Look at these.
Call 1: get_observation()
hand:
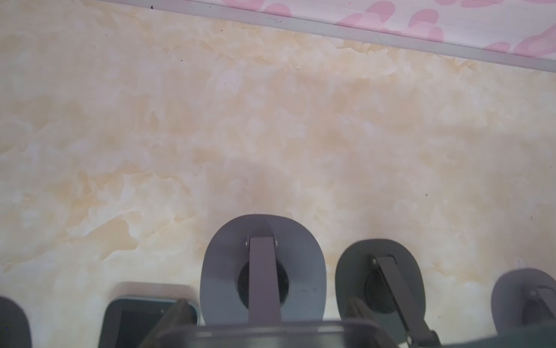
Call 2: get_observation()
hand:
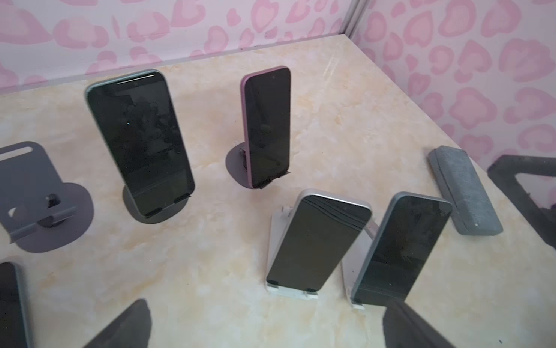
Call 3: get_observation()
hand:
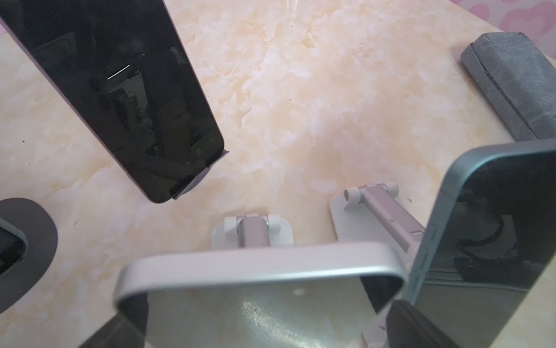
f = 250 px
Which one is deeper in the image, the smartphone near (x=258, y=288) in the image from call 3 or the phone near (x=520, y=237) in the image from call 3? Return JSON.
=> {"answer": "phone"}
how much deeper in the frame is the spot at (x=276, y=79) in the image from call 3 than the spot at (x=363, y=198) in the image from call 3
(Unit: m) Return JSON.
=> {"answer_m": 0.081}
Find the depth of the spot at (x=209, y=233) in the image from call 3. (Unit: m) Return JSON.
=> {"answer_m": 0.209}
